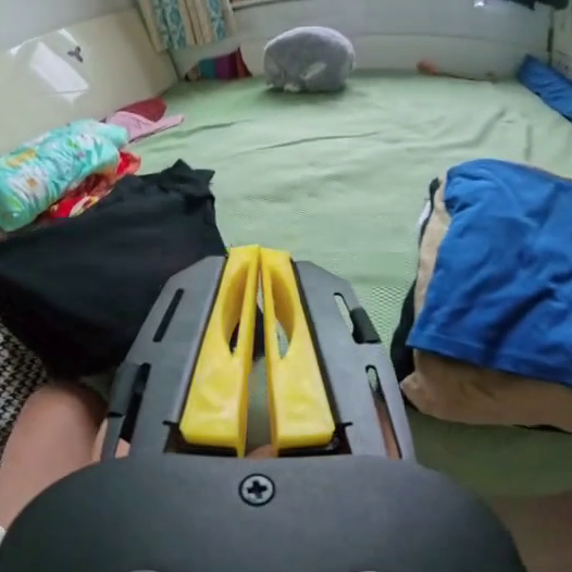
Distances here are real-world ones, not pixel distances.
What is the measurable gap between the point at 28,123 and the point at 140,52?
73.2 cm

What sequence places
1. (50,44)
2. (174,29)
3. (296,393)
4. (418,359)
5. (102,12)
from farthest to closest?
(174,29) > (102,12) > (50,44) > (418,359) > (296,393)

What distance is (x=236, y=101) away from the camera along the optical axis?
41.31 inches

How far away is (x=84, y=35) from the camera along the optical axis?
32.35 inches

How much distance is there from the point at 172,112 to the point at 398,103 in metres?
0.899

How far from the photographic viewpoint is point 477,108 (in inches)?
29.43

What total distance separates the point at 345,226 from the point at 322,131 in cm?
41.8

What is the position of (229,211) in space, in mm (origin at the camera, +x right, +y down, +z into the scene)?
(-107, -143, 562)

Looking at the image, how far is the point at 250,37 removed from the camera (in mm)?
1157

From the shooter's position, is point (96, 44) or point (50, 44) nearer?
point (50, 44)

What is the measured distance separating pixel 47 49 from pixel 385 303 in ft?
4.635

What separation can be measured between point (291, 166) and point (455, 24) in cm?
115.1

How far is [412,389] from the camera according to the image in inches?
10.28

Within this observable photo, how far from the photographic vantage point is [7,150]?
67.0 cm

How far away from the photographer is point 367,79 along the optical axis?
1050 mm

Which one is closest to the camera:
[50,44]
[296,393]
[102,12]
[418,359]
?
[296,393]

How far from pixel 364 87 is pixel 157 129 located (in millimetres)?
813

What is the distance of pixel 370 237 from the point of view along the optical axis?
45.9cm

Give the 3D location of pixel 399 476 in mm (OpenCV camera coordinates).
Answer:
(22, 36, 49)

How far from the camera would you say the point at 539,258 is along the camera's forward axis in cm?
23.9

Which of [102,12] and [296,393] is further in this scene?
[102,12]

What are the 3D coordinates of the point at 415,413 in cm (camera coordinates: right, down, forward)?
(13.7, 13.6, 29.2)

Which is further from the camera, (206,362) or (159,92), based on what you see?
(159,92)
